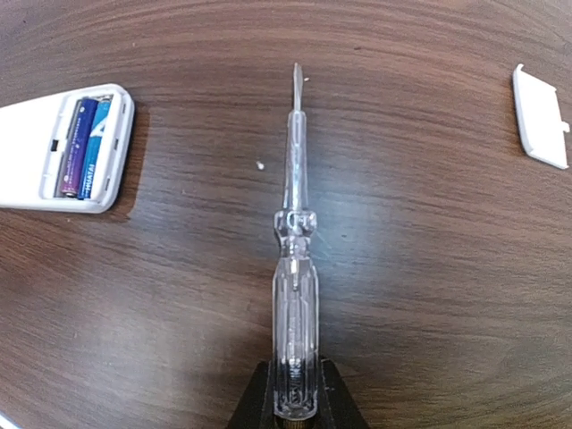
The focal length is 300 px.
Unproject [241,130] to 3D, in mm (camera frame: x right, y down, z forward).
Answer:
(-19, -32, 114)

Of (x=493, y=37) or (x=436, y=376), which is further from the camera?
(x=493, y=37)

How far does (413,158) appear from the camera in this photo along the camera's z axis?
0.11 meters

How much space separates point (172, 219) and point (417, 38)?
5.42 inches

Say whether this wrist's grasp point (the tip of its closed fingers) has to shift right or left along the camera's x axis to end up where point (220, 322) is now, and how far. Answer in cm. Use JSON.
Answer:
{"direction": "left", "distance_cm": 2.7}

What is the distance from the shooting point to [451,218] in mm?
106

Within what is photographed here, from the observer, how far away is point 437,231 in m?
0.10

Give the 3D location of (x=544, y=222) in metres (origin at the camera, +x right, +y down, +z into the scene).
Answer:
(0.116, 0.004, 0.104)

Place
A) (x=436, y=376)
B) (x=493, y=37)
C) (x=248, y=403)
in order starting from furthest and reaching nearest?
(x=493, y=37) → (x=436, y=376) → (x=248, y=403)

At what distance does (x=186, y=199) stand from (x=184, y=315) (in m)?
0.04

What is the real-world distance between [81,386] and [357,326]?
12.1cm

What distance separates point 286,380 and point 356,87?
111mm

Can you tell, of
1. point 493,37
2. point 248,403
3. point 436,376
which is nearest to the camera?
point 248,403

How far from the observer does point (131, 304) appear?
103mm

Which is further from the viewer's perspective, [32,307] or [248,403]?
[32,307]

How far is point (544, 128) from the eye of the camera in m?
0.11

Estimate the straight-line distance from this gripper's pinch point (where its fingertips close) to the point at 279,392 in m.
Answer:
0.02

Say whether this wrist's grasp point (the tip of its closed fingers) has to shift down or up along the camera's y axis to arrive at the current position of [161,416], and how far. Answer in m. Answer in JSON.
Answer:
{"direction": "down", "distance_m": 0.027}

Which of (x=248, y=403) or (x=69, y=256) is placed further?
(x=69, y=256)

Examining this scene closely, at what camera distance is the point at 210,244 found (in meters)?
0.11

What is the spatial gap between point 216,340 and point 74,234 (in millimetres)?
77

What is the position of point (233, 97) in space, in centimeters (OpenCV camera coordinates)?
(-2.3, -4.7, 11.7)

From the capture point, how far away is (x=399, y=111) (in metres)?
0.11

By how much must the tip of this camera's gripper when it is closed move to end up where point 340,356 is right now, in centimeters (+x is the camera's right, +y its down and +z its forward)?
(1.6, -0.4, 0.6)

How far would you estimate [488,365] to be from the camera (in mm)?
95

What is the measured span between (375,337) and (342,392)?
0.03m

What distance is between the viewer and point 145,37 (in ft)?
0.41
